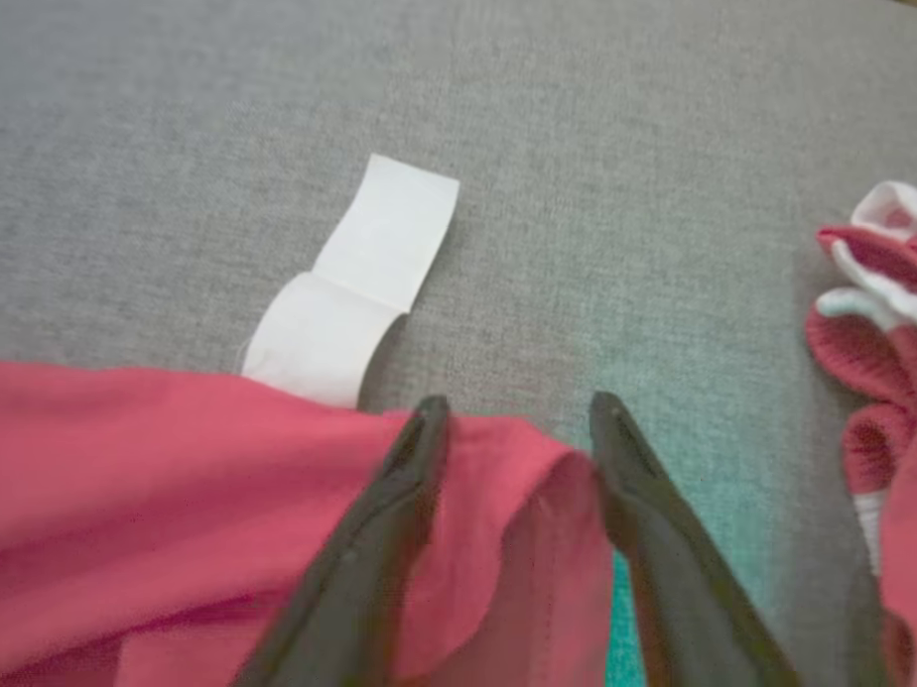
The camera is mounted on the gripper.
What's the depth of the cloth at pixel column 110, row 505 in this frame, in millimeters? I'd say 89 millimeters.
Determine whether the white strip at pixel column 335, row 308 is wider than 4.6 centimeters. No.
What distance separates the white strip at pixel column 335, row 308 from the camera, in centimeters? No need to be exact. About 11 centimeters.
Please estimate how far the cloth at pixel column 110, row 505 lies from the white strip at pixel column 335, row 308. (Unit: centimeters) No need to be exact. The distance is about 6 centimeters.
